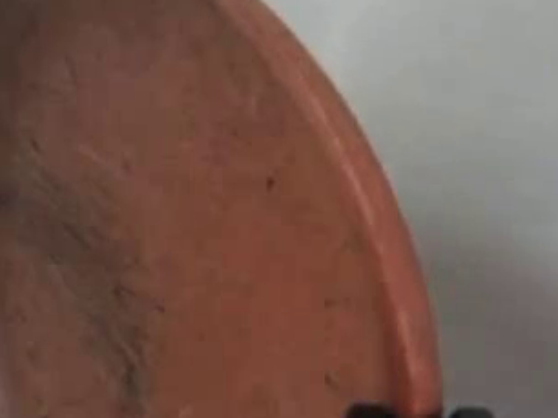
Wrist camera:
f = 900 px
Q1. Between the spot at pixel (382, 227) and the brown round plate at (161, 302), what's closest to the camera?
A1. The spot at pixel (382, 227)

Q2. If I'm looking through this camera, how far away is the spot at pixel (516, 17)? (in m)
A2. 0.273 meters

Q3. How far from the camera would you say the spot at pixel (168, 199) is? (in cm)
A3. 16.1 centimeters

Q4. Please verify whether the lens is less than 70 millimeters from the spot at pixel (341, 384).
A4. Nope

